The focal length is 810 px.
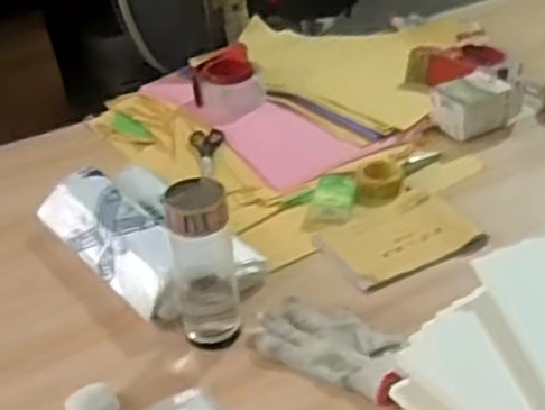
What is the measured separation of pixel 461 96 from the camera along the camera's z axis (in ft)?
3.887

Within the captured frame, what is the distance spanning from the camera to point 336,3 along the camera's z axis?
2.656 meters

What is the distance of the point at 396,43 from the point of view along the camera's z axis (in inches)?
58.95

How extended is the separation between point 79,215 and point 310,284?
0.319 meters

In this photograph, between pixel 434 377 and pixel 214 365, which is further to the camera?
pixel 214 365

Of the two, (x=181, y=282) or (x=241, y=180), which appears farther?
(x=241, y=180)

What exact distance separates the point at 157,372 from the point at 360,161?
45.5 centimetres

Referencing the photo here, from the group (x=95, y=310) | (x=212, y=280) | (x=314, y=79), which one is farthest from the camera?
(x=314, y=79)

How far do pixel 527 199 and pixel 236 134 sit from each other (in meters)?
0.445

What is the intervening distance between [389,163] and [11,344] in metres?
0.569

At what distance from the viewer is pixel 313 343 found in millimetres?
866

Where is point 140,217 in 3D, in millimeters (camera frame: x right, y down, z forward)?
(-164, 15, 1002)

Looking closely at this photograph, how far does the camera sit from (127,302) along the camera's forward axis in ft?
3.092

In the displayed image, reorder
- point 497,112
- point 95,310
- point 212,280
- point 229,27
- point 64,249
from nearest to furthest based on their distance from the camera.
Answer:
point 212,280 < point 95,310 < point 64,249 < point 497,112 < point 229,27

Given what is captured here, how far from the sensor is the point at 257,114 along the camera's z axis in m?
1.282

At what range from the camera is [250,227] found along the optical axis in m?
1.081

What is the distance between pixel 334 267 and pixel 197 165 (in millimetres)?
296

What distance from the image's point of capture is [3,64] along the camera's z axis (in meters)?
2.779

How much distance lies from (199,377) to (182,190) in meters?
0.209

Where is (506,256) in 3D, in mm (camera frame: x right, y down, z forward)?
(220, 49, 765)

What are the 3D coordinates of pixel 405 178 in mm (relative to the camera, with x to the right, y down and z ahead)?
(188, -38, 1151)

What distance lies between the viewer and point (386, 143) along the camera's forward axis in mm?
1212

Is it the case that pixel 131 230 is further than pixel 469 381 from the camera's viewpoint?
Yes
